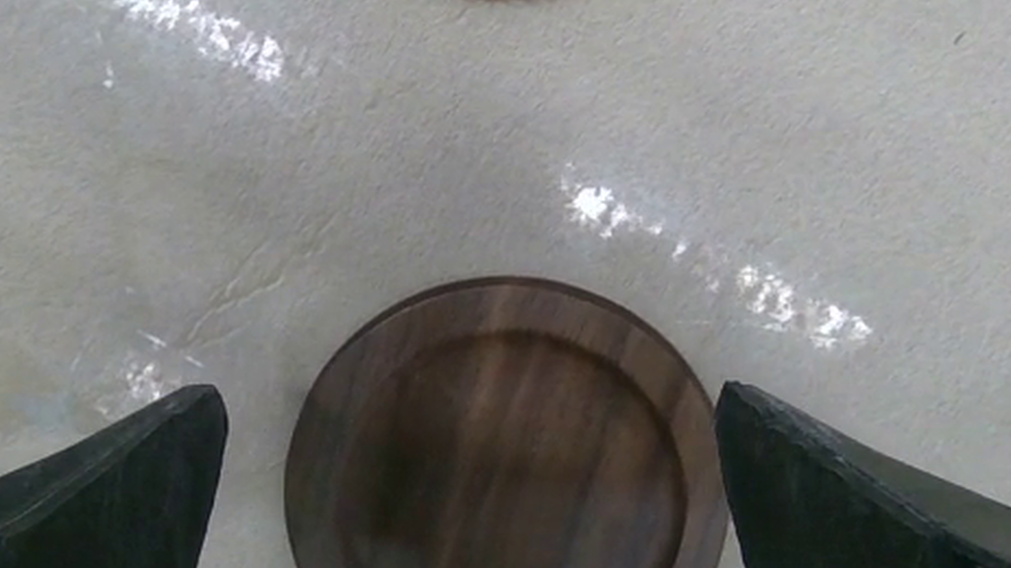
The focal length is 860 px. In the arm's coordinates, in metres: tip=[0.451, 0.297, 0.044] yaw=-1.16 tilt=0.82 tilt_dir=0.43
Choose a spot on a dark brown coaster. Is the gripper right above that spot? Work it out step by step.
Dark brown coaster: at (507, 492)
Spot straight below the gripper: (470, 386)
Offset right in the picture ~ 0.008 m
Offset up in the picture ~ -0.022 m
Picture right, in the arm's axes = (cos(yaw), sin(yaw)) = (cos(-1.16), sin(-1.16)) = (0.399, -0.917)
Picture up, in the arm's axes = (-sin(yaw), cos(yaw)) = (0.917, 0.399)
Move = offset right * picture right + offset up * picture up = 0.008 * (0.399, -0.917) + (-0.022) * (0.917, 0.399) = (-0.017, -0.016) m
Goal = tip + move = (0.451, 0.297) + (-0.017, -0.016) = (0.434, 0.281) m
Distance to move = sqrt((-0.017)**2 + (-0.016)**2) = 0.023 m
Lined up (within 0.02 m)? 0.023 >= 0.02, so no
